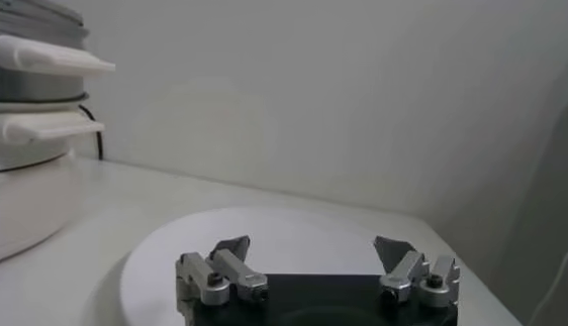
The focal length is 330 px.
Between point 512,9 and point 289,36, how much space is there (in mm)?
373

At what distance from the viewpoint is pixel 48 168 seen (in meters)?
0.337

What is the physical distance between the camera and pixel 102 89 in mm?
613

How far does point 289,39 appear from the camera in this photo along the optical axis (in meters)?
0.569

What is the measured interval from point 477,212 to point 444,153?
140mm

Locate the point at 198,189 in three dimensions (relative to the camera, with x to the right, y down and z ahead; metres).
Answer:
(-0.149, 0.046, 0.589)

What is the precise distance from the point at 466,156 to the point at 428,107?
121mm

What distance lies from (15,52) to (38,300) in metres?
0.196

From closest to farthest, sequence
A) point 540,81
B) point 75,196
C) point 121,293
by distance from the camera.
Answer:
1. point 121,293
2. point 75,196
3. point 540,81

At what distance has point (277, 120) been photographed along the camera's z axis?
603mm

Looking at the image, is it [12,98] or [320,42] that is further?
[320,42]

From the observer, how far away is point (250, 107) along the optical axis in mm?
601

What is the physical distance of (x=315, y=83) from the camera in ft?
1.911

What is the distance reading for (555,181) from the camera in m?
0.595

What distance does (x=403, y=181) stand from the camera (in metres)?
0.615

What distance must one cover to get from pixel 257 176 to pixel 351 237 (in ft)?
0.805

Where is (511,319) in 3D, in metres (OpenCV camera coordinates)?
(0.257, 0.177, 0.358)

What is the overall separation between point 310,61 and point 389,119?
17.5 centimetres

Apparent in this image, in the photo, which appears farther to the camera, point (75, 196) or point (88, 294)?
point (75, 196)

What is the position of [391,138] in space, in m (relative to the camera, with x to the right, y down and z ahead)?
(0.197, -0.044, 0.597)

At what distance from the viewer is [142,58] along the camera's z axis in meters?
0.596

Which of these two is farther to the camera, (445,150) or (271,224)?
(445,150)

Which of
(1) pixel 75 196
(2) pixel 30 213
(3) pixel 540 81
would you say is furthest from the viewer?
(3) pixel 540 81
